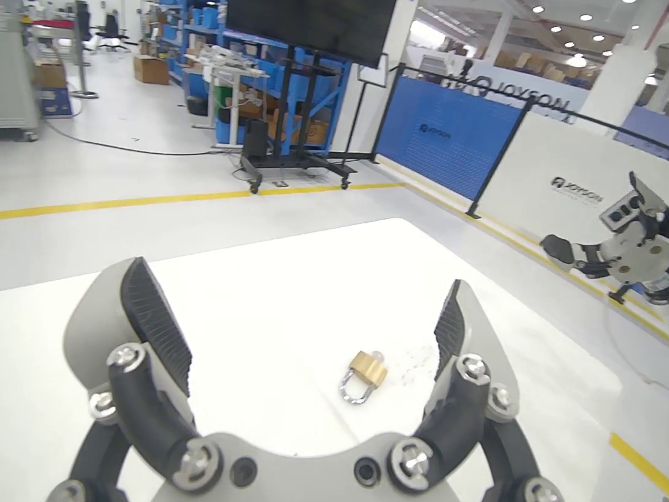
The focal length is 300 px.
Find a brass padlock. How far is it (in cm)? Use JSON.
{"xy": [366, 366], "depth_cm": 37.9}
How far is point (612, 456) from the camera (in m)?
1.15
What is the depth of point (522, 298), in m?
2.03
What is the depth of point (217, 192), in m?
2.19
